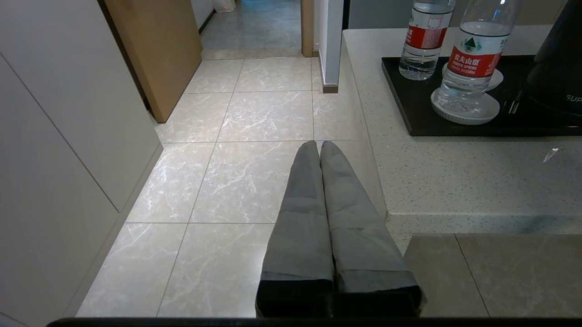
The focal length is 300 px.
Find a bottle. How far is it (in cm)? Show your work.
Location: (431, 15)
Endpoints: (407, 33), (442, 41)
Size in pixels = √((442 − 407)² + (41 − 33)²) = 36 px
Physical size ≈ 6.0 cm
Depth = focal length × physical size ÷ size in pixels = 300 × 6.0 ÷ 36 = 50.0 cm
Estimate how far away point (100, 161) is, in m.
1.248
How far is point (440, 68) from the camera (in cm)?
58.9
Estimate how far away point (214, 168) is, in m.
1.702
